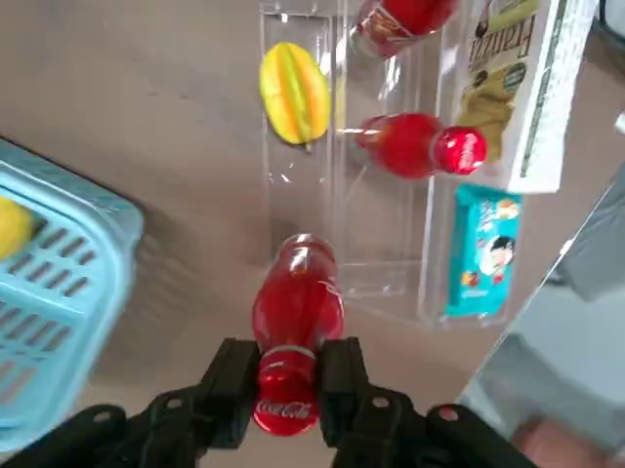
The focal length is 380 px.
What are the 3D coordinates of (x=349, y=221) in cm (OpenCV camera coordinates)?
(4.4, -2.1, 49.3)

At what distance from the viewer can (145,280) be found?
477mm

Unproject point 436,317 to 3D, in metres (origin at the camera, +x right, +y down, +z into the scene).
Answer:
(0.114, 0.075, 0.356)

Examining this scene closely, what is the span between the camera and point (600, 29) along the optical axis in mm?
457

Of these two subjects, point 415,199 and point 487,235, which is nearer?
point 487,235

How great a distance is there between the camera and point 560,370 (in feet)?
3.256

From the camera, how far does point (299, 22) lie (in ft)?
1.387

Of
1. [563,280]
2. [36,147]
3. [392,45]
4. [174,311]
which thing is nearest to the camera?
[392,45]

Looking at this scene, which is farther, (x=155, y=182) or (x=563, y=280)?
(x=563, y=280)

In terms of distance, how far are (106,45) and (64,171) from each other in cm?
14.6

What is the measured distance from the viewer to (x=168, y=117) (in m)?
0.431

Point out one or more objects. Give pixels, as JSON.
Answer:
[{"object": "red drink bottle", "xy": [298, 309]}]

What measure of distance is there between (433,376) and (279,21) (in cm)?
53.2

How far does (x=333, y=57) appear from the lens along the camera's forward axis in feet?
1.429

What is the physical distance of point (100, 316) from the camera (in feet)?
0.977

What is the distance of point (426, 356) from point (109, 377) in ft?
1.472

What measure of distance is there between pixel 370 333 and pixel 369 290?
0.070m

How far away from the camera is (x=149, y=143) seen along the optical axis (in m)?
0.435
